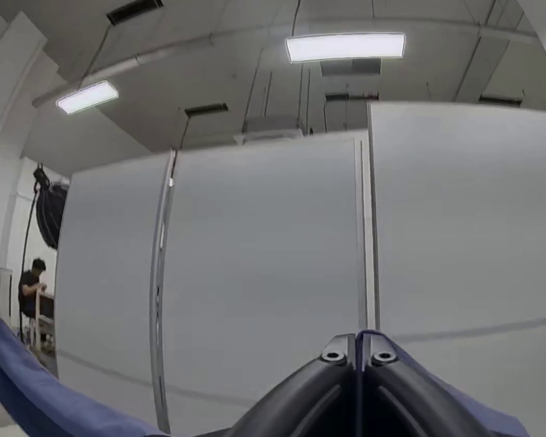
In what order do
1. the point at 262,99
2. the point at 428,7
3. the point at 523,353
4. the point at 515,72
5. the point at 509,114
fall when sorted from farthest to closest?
the point at 262,99 > the point at 515,72 > the point at 428,7 > the point at 509,114 > the point at 523,353

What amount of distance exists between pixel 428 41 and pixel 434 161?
16.185 feet

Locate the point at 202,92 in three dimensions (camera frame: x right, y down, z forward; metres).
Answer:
(-1.825, -2.942, 6.703)

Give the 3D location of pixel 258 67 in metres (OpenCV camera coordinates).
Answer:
(-0.451, -3.115, 5.757)

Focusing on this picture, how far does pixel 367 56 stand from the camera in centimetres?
273.2

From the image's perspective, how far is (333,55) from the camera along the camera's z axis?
2.804 m

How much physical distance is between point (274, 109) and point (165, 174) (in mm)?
6143

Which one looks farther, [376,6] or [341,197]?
[376,6]

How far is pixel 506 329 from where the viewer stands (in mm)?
888

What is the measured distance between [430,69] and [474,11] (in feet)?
5.963

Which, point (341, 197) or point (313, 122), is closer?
point (341, 197)

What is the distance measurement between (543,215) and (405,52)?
17.150ft

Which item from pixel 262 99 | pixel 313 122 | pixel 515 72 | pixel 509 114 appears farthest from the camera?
pixel 313 122

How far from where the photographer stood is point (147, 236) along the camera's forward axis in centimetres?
151.2

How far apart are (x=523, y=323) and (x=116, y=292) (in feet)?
6.538

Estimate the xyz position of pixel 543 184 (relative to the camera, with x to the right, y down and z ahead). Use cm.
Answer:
(124.9, -17.0, 97.7)

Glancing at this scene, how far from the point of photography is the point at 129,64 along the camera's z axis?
4.178m

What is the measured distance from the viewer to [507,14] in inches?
107.84

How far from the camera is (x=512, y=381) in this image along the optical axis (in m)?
0.817

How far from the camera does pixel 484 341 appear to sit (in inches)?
35.83

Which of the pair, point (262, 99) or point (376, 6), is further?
point (262, 99)

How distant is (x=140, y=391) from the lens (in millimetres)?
1319

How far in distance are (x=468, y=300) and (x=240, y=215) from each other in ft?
3.506
